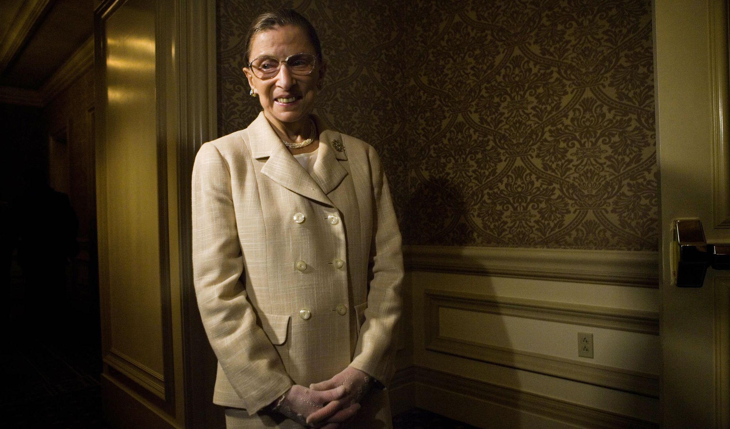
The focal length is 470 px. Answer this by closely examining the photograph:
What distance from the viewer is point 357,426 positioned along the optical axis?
1.00 metres

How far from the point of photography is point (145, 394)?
183 cm

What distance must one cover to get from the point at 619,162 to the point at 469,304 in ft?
2.61

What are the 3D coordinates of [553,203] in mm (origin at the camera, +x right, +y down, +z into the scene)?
(702, -40, 1755)

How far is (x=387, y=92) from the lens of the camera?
7.12 feet

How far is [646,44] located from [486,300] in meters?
1.06

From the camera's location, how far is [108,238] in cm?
215

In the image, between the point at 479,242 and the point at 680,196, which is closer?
the point at 680,196

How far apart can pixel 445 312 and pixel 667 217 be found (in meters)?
1.28

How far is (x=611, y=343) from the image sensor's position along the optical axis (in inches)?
63.7

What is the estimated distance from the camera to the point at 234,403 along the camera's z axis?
927 millimetres

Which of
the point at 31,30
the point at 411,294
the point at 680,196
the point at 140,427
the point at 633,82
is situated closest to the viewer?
the point at 680,196

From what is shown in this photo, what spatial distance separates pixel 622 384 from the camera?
1.59 metres

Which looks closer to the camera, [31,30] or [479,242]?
[479,242]

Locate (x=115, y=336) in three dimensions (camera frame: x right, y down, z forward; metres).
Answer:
(-1.11, 0.54, 2.10)

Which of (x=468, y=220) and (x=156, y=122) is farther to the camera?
(x=468, y=220)

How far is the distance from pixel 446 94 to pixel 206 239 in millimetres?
1444

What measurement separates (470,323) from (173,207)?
126 cm

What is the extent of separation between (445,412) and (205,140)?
1.51m

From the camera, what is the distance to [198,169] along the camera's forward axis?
0.97m

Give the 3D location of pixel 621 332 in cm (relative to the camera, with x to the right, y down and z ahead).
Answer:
(87, 40, 159)

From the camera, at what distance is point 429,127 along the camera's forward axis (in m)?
2.14

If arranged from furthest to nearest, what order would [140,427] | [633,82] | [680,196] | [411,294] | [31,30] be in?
[31,30]
[411,294]
[140,427]
[633,82]
[680,196]
